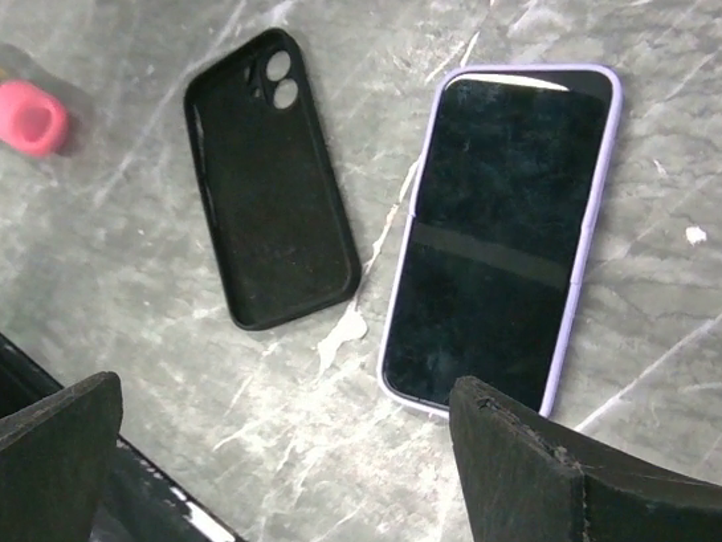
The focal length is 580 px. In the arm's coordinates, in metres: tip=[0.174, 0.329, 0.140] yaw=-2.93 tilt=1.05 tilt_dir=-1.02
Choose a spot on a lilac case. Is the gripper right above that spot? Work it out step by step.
Lilac case: at (579, 263)
Where the gripper would land: (432, 379)
Offset right in the picture ≈ 0.061 m
Offset up in the picture ≈ 0.045 m
Picture right, in the arm's axes = (cos(yaw), sin(yaw)) = (cos(-2.93), sin(-2.93)) = (-0.978, -0.210)
Picture up, in the arm's axes = (-sin(yaw), cos(yaw)) = (0.210, -0.978)
Move = offset right × picture right + offset up × picture up = 0.061 × (-0.978, -0.210) + 0.045 × (0.210, -0.978) = (-0.050, -0.057) m
Target = tip + move = (0.174, 0.329) + (-0.050, -0.057) = (0.124, 0.272) m
Length of the move = √((-0.050)² + (-0.057)²) = 0.076 m
Lined up (within 0.02 m)? 0.076 ≥ 0.02, so no
